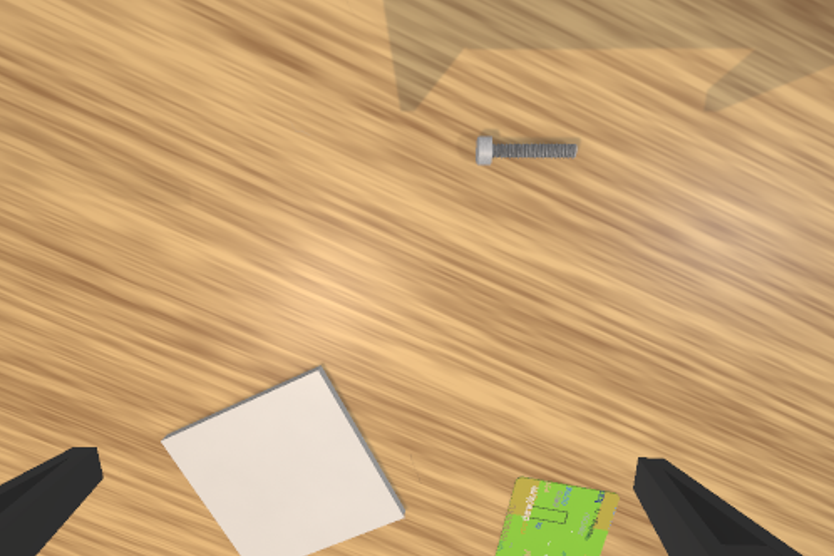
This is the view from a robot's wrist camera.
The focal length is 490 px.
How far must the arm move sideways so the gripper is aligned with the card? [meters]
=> Right: 0.077 m.
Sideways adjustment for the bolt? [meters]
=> Right: 0.048 m.
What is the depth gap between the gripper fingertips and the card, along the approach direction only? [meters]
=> About 0.145 m.
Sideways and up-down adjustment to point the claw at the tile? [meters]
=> Left: 0.061 m, down: 0.113 m.
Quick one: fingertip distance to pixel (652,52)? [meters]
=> About 0.199 m.
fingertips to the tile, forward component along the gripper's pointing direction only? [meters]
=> About 0.142 m.
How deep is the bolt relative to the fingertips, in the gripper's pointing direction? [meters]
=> About 0.144 m.
